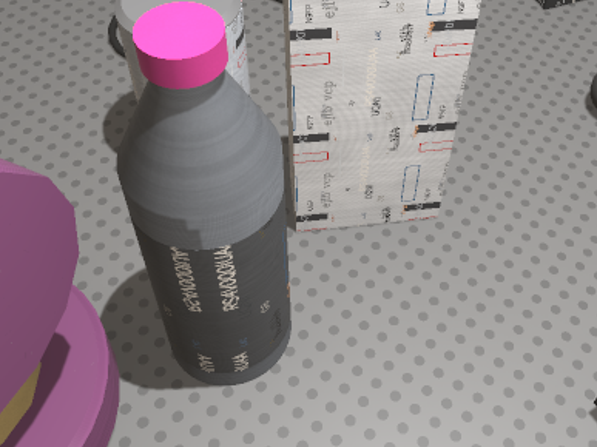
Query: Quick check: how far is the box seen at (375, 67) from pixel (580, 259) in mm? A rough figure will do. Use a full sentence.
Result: A straight line from the box seen at (375, 67) to pixel (580, 259) would be 183 mm long.
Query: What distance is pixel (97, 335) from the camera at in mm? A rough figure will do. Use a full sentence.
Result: Measured from the camera, pixel (97, 335) is 372 mm away.
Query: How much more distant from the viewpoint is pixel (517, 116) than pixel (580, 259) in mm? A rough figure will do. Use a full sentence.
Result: Subtracting the depth of pixel (580, 259) from that of pixel (517, 116) gives 70 mm.
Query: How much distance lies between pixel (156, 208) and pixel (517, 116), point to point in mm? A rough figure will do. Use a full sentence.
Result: The estimated distance from pixel (517, 116) to pixel (156, 208) is 308 mm.
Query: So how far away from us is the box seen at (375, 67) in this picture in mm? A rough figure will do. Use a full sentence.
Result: The z-distance from the camera to the box seen at (375, 67) is 343 mm.
